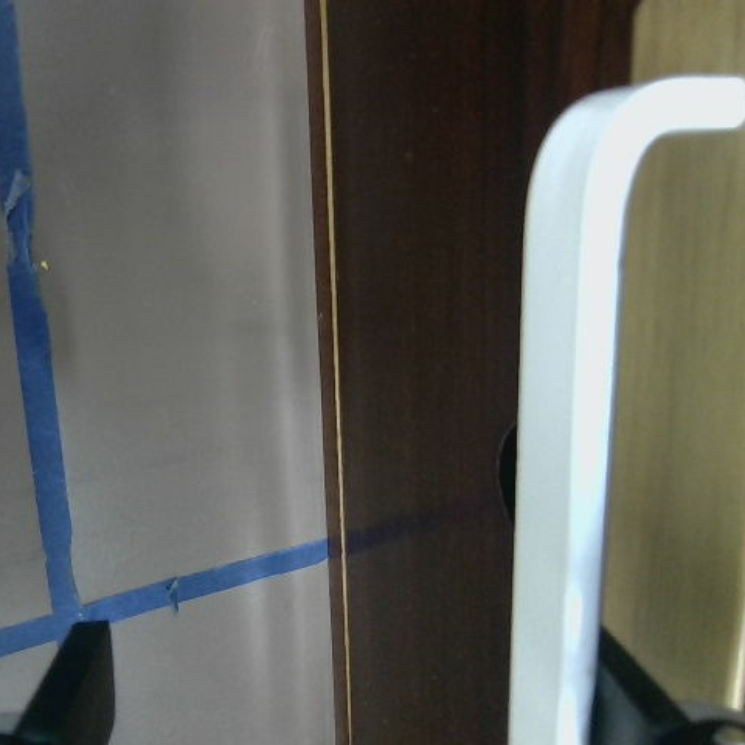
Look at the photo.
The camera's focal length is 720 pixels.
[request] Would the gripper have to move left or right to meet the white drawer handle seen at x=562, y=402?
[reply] right
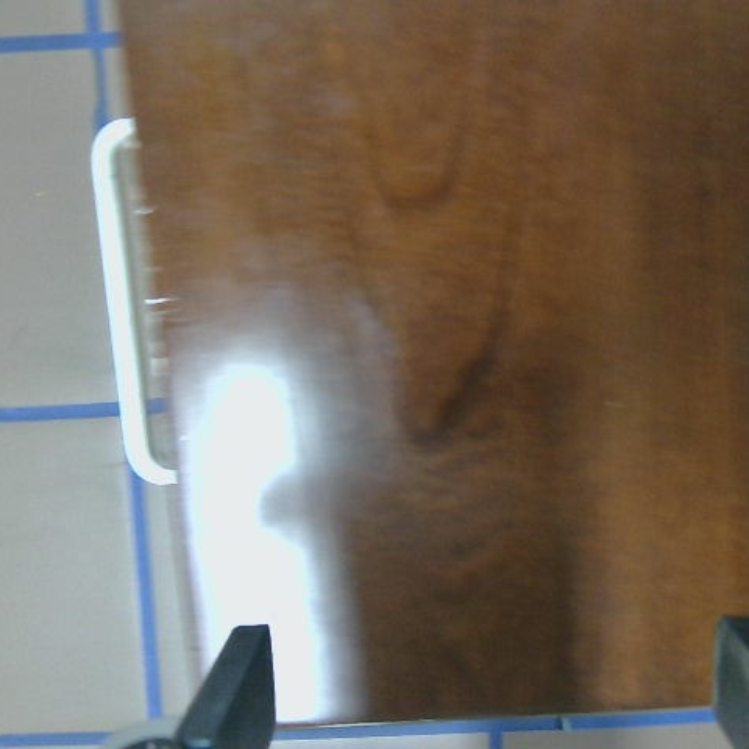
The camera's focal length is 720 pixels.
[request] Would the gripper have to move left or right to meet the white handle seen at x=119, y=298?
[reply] left
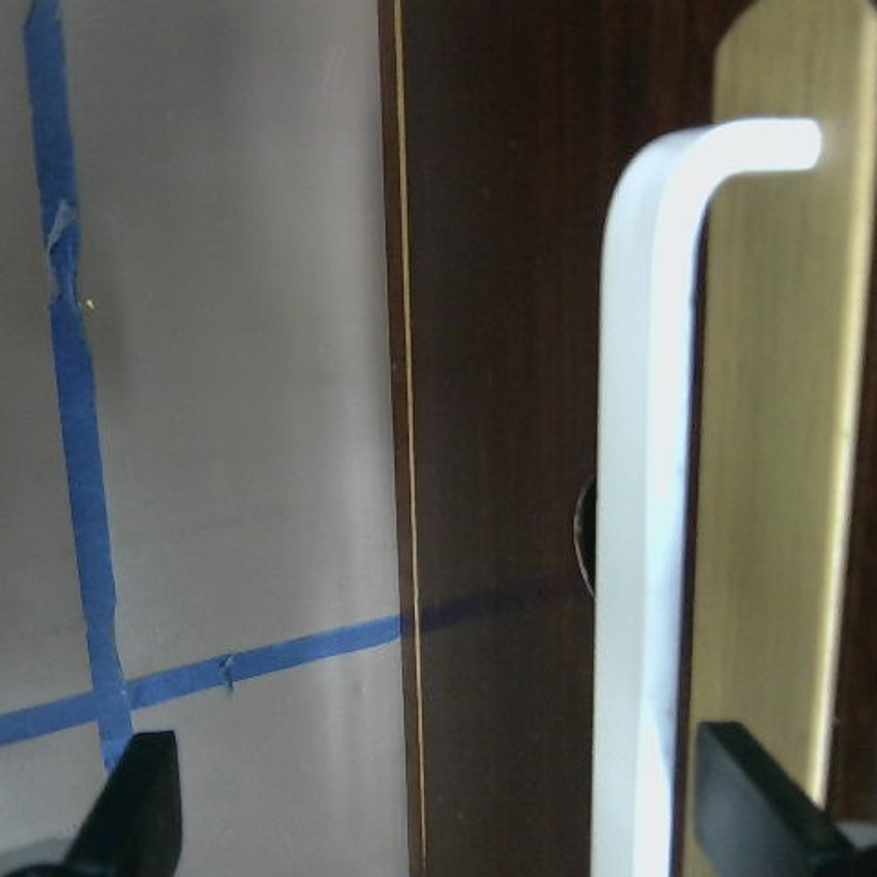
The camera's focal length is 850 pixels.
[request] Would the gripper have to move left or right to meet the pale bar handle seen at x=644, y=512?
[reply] right
